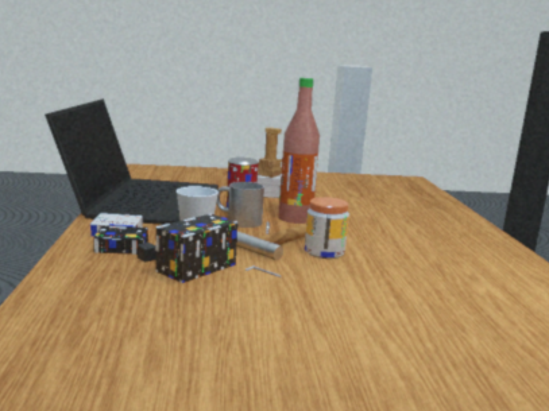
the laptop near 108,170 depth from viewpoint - 1.394 m
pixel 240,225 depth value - 1.223 m
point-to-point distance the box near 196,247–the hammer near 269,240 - 0.201 m
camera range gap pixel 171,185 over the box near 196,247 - 0.564 m
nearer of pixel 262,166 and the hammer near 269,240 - the hammer near 269,240
